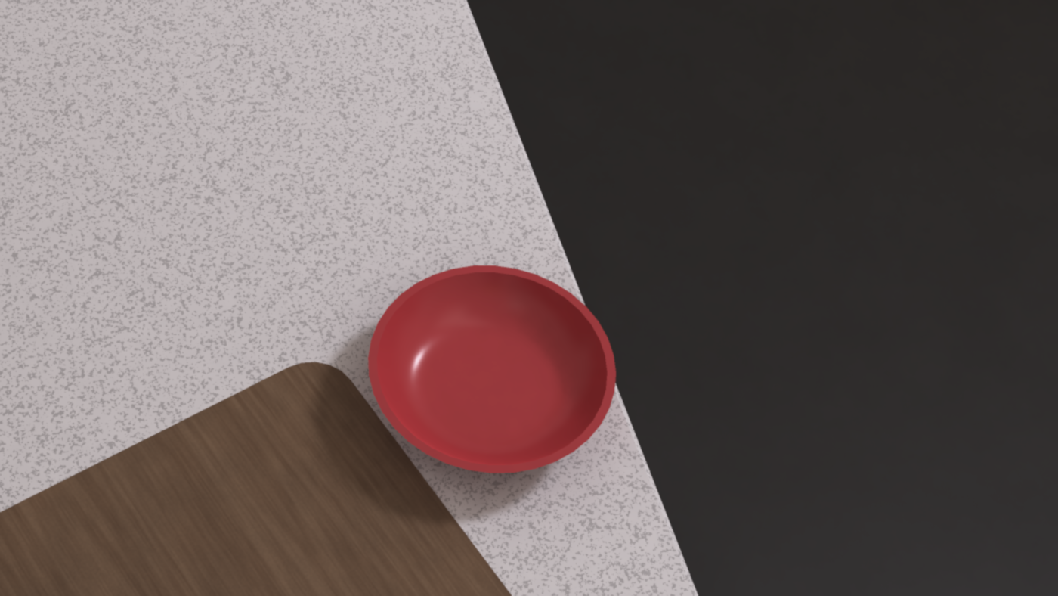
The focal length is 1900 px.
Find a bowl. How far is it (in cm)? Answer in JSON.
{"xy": [492, 369], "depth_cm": 66.2}
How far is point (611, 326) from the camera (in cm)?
149.3
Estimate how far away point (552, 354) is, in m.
0.668
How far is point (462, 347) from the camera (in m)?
0.666
